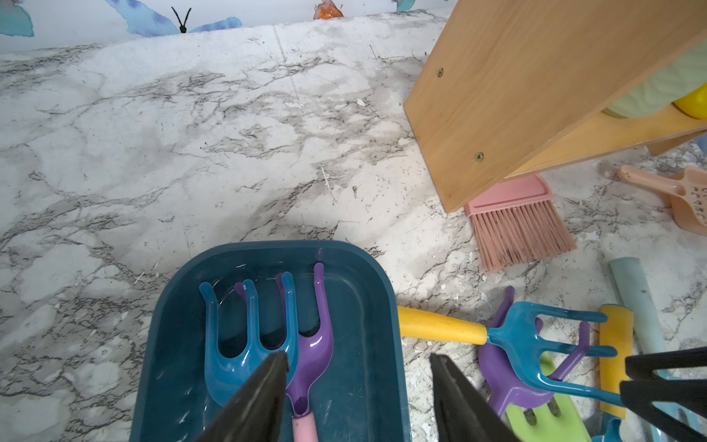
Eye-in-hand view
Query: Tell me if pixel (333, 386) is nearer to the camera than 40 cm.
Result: yes
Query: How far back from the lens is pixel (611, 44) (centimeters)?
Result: Looks like 13.8 cm.
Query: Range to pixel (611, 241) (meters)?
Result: Approximately 0.313 m.
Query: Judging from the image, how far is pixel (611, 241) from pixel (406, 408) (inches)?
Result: ~13.4 in
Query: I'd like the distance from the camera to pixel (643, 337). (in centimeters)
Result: Roughly 26.9 cm from the viewpoint.
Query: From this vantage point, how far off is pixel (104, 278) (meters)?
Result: Roughly 0.221 m from the viewpoint.
